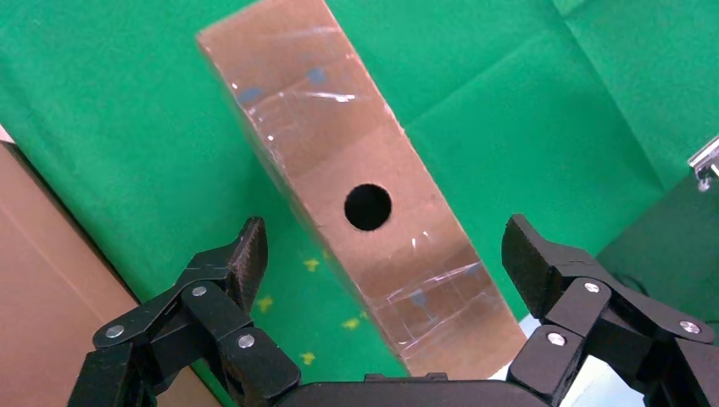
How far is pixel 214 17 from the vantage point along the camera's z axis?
34.4cm

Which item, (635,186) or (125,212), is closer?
(125,212)

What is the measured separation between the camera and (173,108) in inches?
13.36

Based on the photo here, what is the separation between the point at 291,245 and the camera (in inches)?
14.85

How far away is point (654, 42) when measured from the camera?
46.2 centimetres

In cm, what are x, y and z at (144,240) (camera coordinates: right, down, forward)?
(-20.0, 3.0, 33.9)

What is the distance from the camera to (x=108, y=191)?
331mm

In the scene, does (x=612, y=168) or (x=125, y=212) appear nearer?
(x=125, y=212)

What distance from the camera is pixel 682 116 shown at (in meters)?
0.475

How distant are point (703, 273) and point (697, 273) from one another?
0.038 feet

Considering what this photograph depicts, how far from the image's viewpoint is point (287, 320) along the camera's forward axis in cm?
38.2

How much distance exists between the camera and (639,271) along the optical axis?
509 millimetres

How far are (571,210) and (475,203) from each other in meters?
0.131

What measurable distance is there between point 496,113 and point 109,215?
0.409 m

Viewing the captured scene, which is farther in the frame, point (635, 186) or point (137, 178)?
point (635, 186)

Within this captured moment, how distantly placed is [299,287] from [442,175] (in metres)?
0.196

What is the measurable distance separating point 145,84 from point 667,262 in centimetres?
68.9

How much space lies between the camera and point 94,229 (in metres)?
0.327

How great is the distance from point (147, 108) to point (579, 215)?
0.492 metres

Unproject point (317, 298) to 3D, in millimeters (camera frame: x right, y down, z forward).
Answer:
(-45, 96, 388)

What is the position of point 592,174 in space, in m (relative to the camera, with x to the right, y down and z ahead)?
(0.289, -0.042, 0.456)
